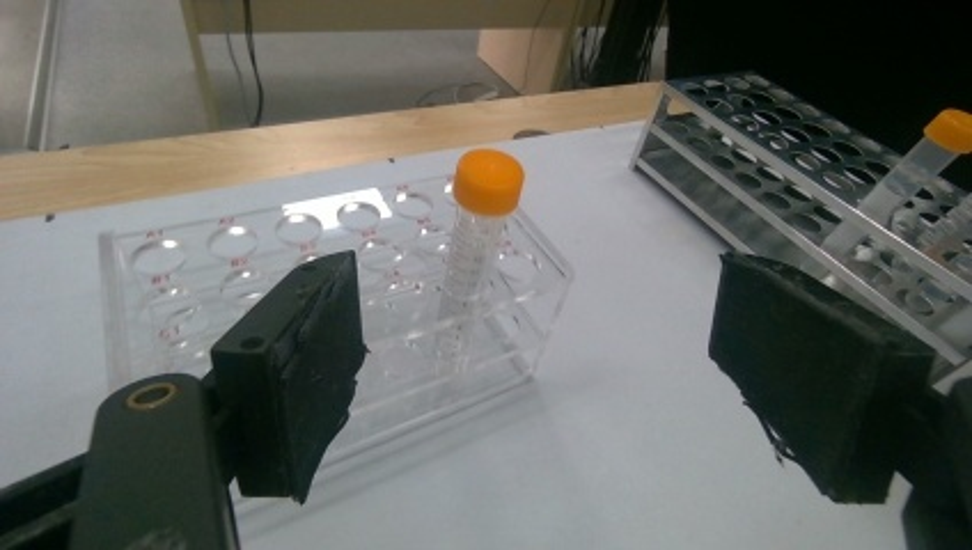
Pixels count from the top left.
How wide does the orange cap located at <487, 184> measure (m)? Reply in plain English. Around 0.020 metres across.
